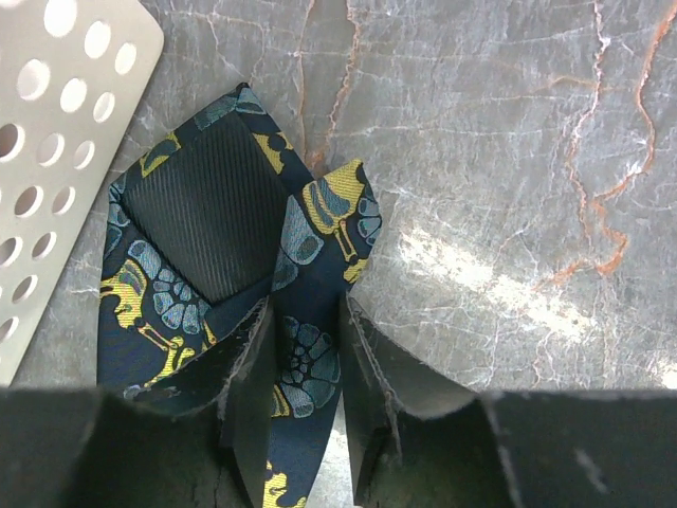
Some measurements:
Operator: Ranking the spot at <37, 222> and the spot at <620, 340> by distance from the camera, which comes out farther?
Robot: spot at <620, 340>
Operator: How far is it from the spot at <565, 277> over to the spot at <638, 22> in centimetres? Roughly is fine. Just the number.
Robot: 8
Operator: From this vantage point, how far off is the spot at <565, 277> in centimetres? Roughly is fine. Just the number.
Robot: 15
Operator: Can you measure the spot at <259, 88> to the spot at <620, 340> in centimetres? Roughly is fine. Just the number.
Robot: 14
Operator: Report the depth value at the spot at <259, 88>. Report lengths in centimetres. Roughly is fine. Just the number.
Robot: 15
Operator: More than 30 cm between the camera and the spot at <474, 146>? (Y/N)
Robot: N
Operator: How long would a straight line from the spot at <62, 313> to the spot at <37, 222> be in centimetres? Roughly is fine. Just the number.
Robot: 5
